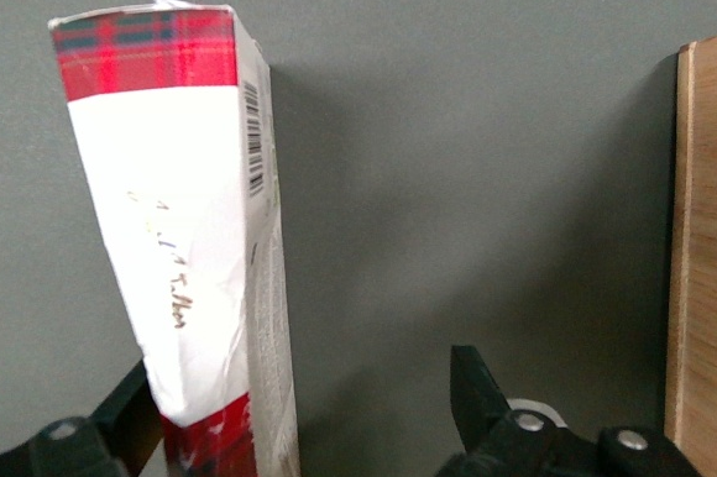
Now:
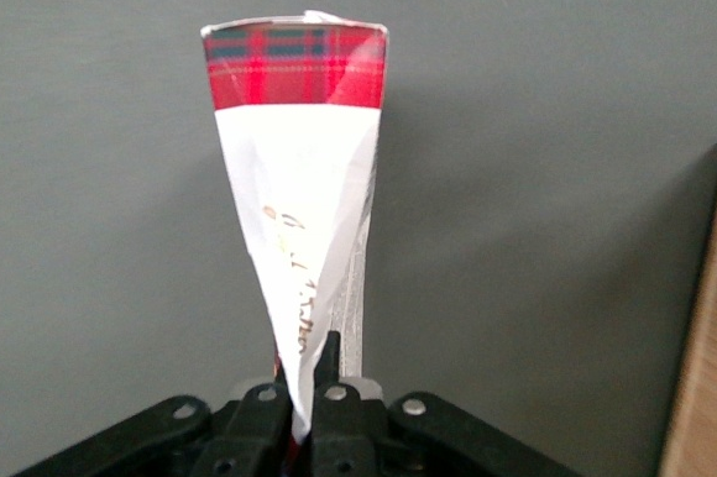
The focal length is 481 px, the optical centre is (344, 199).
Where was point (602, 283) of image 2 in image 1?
[534, 275]
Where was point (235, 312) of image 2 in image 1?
[15, 368]
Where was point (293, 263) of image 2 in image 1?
moved
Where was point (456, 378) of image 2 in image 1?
[346, 432]
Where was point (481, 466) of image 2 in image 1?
on the gripper
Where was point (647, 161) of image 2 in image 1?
[569, 93]
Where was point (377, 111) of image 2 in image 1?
moved
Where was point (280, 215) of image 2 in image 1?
moved
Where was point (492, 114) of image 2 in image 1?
[334, 50]
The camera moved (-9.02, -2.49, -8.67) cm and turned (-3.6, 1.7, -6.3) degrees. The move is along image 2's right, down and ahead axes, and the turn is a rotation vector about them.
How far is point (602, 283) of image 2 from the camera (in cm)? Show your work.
Same point in image 1: (534, 275)
Lens distortion: small
Without the rotation = (534, 275) rotated by (3.6, -1.7, 6.3) degrees = (508, 263)
Parallax in x = 508 - 602 = -94 px
Pixels from centre = 508 - 344 = 164 px
Depth = (focal length × move right - pixels from centre × move ahead) / parallax = (481 × (-9.02) - 164 × (-8.67)) / (-94) = (-4338.62 - (-1421.88)) / (-94) = -2916.74 / (-94) = 31.0 cm
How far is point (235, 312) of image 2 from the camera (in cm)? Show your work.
Same point in image 1: (15, 368)
Lens distortion: small
Without the rotation = (15, 368) rotated by (3.6, -1.7, 6.3) degrees = (-15, 300)
Parallax in x = -15 - 235 = -250 px
Pixels from centre = -15 - 344 = -359 px
Depth = (focal length × move right - pixels from centre × move ahead) / parallax = (481 × (-9.02) - (-359) × (-8.67)) / (-250) = (-4338.62 - 3112.53) / (-250) = -7451.15 / (-250) = 29.8 cm
